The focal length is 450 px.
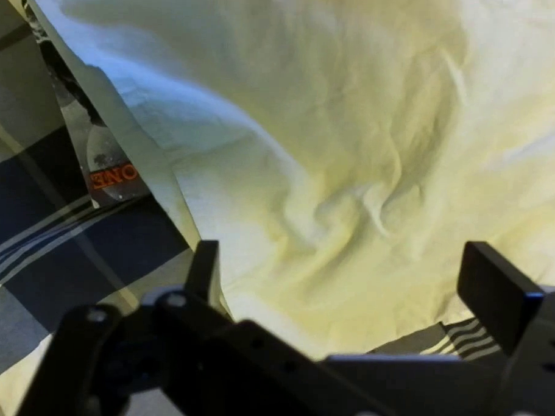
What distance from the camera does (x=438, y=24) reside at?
12.67 inches

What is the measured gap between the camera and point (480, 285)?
14.8 centimetres

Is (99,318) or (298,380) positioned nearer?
(298,380)

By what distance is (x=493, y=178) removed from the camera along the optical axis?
1.154 ft

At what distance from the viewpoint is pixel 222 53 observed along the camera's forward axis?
0.348 meters

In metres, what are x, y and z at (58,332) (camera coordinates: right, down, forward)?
(-0.050, 0.028, 0.099)

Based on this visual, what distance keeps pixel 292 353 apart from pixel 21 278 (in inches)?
14.39

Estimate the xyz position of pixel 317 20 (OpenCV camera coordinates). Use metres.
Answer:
(0.029, -0.139, 0.333)

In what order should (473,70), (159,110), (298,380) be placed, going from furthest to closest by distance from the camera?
(159,110) > (473,70) > (298,380)

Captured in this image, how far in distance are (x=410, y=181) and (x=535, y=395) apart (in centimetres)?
28.9

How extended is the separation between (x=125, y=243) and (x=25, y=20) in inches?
7.95

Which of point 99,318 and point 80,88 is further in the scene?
point 80,88

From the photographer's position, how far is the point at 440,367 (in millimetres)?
95

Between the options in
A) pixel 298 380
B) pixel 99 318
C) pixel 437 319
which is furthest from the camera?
pixel 437 319

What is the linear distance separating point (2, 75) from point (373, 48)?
0.301 meters

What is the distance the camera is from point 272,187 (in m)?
0.380

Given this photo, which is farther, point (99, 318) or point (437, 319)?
point (437, 319)

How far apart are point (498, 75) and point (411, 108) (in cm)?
6.3

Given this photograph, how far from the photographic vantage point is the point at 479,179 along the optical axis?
13.82 inches

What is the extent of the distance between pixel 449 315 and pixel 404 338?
0.052 metres

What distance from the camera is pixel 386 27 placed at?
32.6cm

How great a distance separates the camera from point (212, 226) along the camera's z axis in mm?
385

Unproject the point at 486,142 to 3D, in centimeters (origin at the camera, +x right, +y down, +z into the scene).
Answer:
(15.4, -4.9, 34.2)
